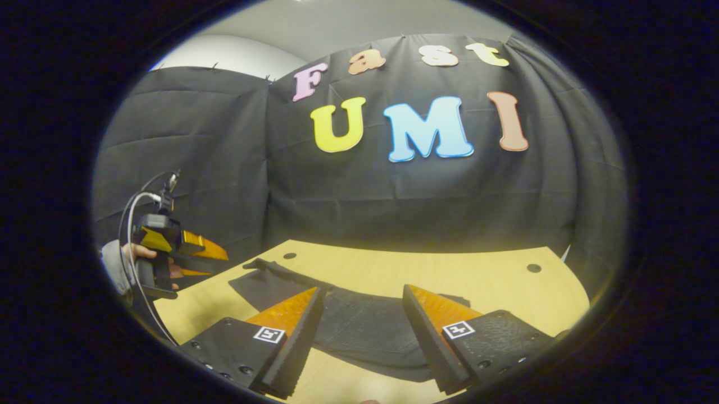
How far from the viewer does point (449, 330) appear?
0.060 meters

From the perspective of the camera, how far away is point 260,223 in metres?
1.103

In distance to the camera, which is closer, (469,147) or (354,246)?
(469,147)

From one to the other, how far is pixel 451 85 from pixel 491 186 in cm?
51.4

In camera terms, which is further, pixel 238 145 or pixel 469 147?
pixel 238 145

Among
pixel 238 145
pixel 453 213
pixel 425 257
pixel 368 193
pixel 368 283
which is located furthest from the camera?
pixel 238 145

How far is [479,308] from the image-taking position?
243mm

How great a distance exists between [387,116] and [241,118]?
3.255 feet

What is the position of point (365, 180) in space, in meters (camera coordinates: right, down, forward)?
(0.025, -0.126, 0.762)

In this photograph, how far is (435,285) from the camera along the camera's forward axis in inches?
14.50

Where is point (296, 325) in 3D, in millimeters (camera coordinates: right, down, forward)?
(-36, 77, 76)

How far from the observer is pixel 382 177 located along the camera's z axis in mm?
726

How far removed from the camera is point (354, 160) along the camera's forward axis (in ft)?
2.528

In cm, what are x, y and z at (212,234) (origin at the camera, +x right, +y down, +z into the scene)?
(-91.2, 19.3, 81.6)

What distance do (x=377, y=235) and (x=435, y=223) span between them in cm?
25.9

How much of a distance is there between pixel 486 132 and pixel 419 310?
0.729 m

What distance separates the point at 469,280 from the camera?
1.161ft

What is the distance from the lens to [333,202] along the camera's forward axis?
2.802 feet

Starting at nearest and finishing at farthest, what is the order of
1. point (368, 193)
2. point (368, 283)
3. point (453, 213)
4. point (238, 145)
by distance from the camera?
point (368, 283) → point (453, 213) → point (368, 193) → point (238, 145)

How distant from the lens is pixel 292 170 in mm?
946

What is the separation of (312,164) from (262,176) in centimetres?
45.3

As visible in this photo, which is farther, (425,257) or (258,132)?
(258,132)

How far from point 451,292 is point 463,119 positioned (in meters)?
0.671
